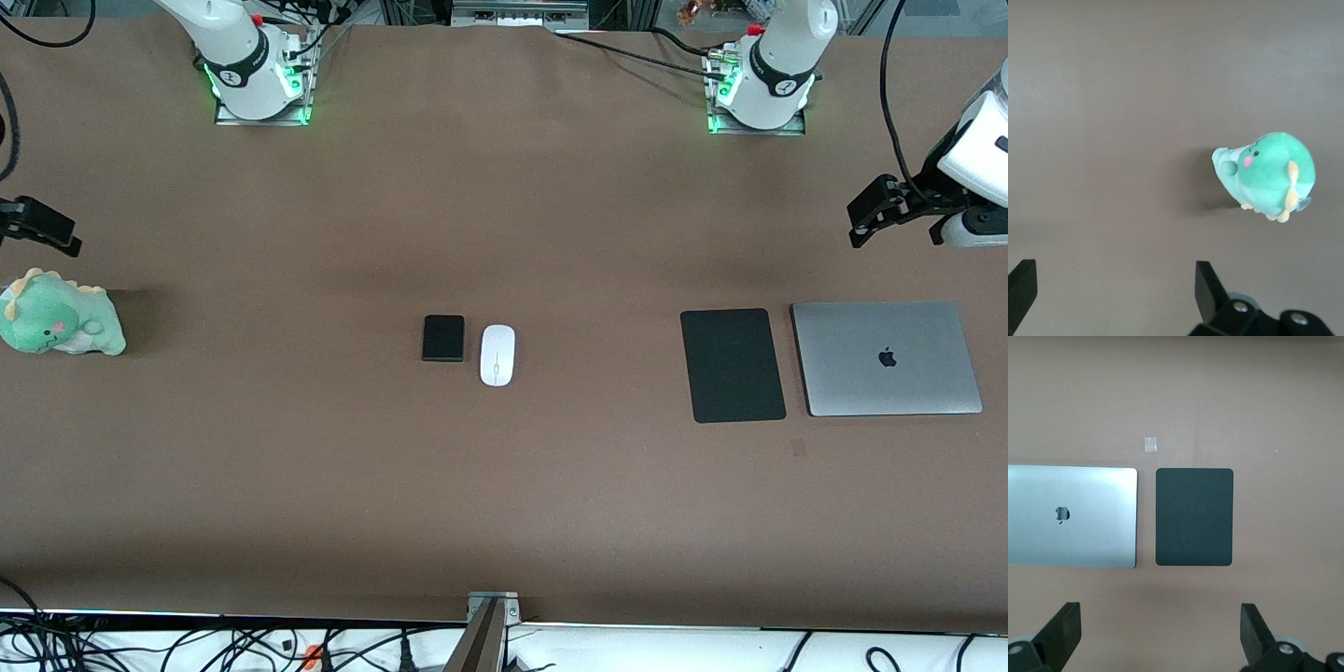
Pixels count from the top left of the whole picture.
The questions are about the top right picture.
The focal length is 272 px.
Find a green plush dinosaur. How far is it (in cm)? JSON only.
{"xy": [1266, 173], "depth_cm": 38.3}
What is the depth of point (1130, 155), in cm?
54.9
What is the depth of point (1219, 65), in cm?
51.5
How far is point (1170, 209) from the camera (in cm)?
56.8
